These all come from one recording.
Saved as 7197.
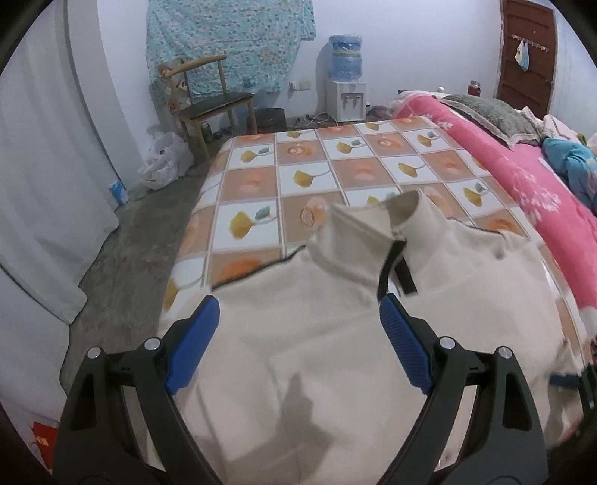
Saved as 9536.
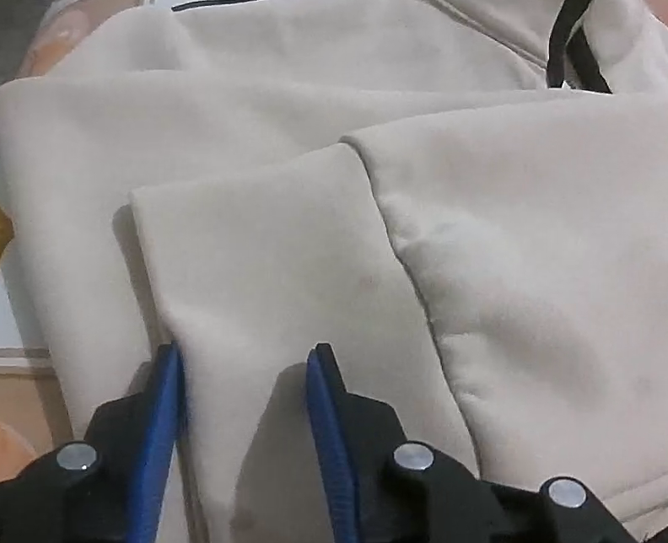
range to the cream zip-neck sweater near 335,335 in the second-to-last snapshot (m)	0.191
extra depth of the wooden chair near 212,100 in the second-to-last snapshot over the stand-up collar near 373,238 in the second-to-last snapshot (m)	0.990
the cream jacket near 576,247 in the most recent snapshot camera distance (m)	0.173
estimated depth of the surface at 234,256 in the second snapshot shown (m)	0.134
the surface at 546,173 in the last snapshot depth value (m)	0.179
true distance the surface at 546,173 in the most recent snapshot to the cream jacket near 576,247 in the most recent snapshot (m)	0.029
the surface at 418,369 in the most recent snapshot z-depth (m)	0.129
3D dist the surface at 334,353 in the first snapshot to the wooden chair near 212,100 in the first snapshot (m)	1.543
